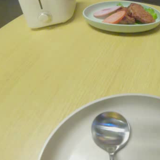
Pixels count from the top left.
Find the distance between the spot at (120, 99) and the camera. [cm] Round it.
18
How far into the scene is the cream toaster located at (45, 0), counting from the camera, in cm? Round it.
34
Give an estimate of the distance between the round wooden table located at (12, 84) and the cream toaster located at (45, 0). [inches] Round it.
10
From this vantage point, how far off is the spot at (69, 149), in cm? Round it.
16
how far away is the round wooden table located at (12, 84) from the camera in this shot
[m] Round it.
0.28
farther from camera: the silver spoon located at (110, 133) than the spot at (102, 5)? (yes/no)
No
